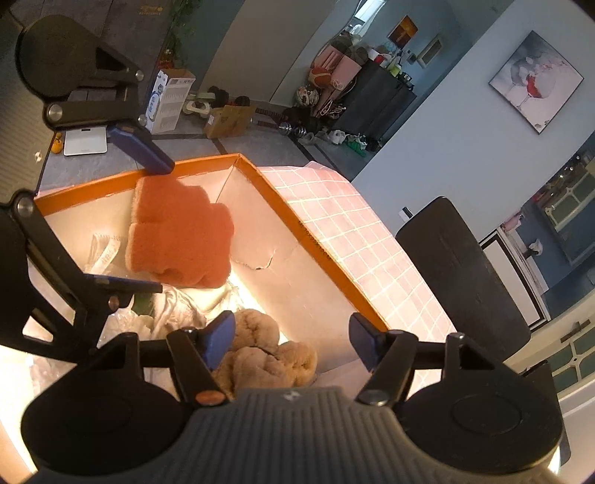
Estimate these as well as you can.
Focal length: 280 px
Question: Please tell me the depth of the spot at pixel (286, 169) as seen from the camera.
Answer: About 1.6 feet from the camera.

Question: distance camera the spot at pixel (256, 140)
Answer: About 6.3 feet.

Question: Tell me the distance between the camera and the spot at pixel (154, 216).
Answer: Maybe 0.5 feet.

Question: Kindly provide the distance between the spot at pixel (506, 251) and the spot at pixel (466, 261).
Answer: It comes to 4.3 feet.

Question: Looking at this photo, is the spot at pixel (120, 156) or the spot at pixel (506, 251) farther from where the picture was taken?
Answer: Farther: the spot at pixel (506, 251)

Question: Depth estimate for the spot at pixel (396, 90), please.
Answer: Roughly 8.5 feet from the viewpoint.

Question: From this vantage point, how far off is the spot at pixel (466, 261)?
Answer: The depth is 1.7 feet.

